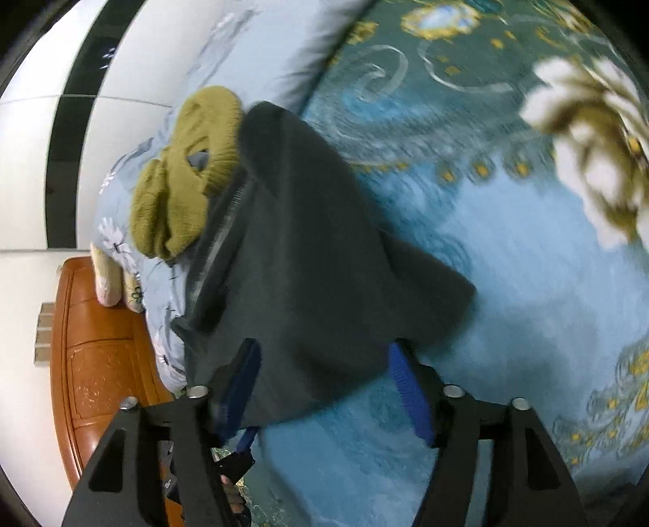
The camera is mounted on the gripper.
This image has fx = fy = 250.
Compute the depth difference, the olive knit garment seen at column 187, row 174 minus the bedspread seen at column 527, row 283. [centimeters] Number only.
Answer:
18.2
Tell me how far into the scene pixel column 343, row 143 sits, measured from the camera. [centimeters] Number only.
Answer:
21.1
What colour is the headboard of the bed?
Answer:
The headboard is an orange-brown wood colour.
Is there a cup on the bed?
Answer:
No, there is no cup to be seen on the bed.
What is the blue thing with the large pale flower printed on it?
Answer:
It is a bedspread.
Report the point-to-point distance between the olive knit garment seen at column 187, row 174 and pixel column 115, row 263. [centimeters] Number only.
Answer:
90.3
